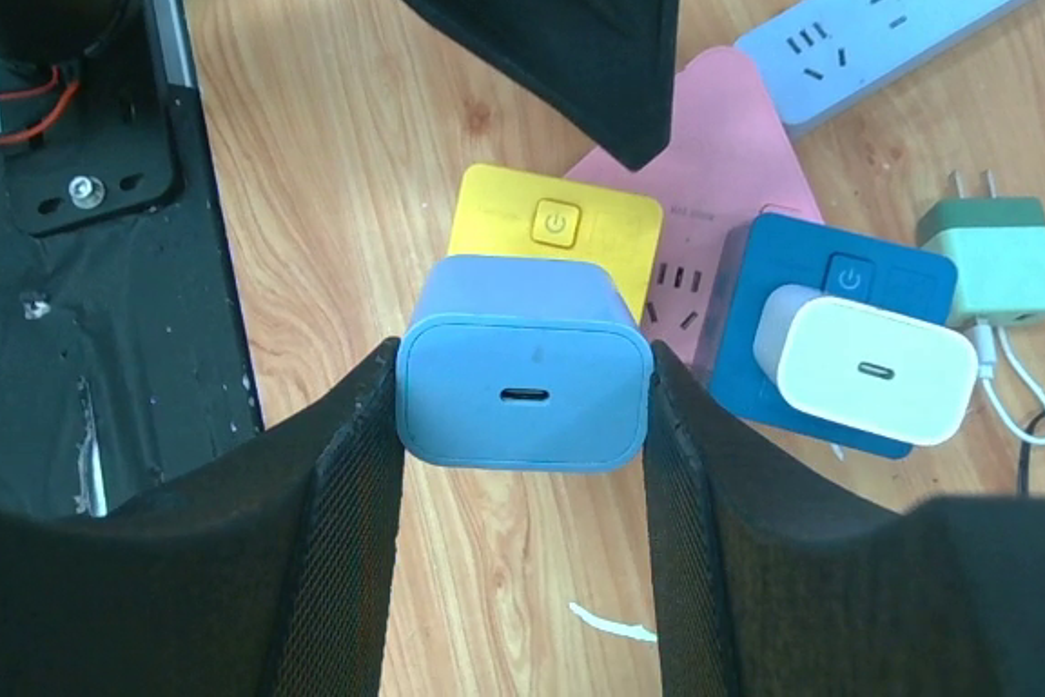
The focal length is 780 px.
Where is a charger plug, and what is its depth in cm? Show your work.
Pixel: (987, 233)
Opposite edges: (976, 198), (1002, 326)
Size in pixels = √((1002 − 976)² + (326 − 198)²) = 131 px
Actual size ≈ 4.9 cm
Distance from the camera = focal length × actual size / size in pixels = 780 × 4.9 / 131 = 29.2 cm
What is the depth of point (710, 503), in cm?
7.7
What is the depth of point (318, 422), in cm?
10.2
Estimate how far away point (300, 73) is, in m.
0.347
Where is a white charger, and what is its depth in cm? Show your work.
Pixel: (869, 369)
Opposite edges: (845, 425), (880, 309)
Size in pixels = √((880 − 845)² + (425 − 309)²) = 121 px
Actual size ≈ 2.8 cm
Distance from the camera = focal length × actual size / size in pixels = 780 × 2.8 / 121 = 18.0 cm
